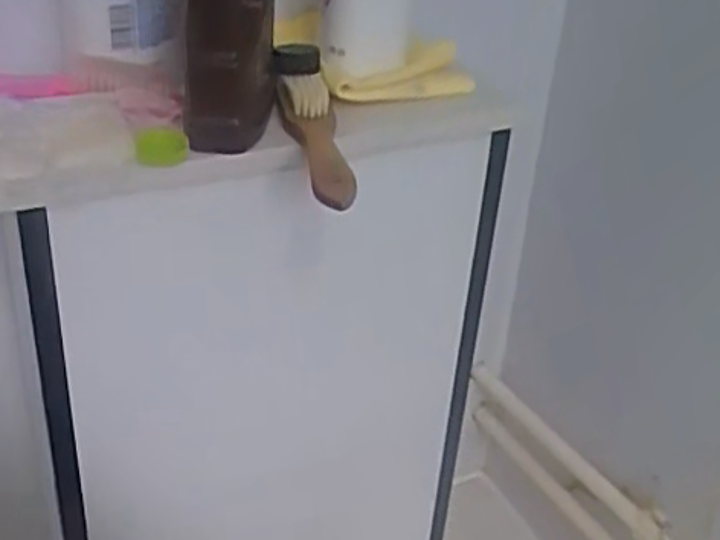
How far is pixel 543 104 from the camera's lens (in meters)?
0.828

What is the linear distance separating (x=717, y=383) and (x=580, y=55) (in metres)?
0.441

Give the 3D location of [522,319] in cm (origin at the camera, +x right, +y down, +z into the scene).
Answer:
(18.7, 5.7, 103.2)

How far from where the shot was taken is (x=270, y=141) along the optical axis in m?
0.548

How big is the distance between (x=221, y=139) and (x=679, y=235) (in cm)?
59.5

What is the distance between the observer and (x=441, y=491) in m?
0.843

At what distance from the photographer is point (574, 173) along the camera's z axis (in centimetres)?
88.9

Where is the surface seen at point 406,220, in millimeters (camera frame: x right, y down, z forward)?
(33, -35, 630)

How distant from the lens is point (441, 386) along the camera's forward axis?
0.760m

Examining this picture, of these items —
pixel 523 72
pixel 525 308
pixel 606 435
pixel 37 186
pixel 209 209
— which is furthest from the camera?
pixel 606 435

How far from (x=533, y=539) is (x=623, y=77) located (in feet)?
1.754

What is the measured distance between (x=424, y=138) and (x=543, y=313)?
1.543 ft

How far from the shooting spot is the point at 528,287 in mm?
998

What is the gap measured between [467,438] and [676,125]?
0.457 meters

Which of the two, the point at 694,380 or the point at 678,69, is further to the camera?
the point at 694,380

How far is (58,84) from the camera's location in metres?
0.556

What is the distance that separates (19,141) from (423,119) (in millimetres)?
264

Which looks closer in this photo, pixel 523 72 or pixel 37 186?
pixel 37 186

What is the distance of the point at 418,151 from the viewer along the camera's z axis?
23.85 inches

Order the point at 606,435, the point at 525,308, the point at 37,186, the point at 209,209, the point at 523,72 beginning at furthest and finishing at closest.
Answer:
the point at 606,435, the point at 525,308, the point at 523,72, the point at 209,209, the point at 37,186

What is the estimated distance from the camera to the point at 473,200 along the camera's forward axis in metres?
0.651

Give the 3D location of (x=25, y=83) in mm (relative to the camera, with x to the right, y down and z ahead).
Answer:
(-220, -123, 568)

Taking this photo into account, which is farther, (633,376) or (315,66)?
(633,376)
